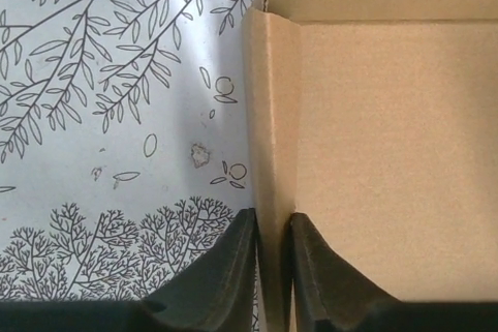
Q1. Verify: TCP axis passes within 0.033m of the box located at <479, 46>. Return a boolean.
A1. False

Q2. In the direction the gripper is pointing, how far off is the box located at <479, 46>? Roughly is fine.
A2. 0.06m

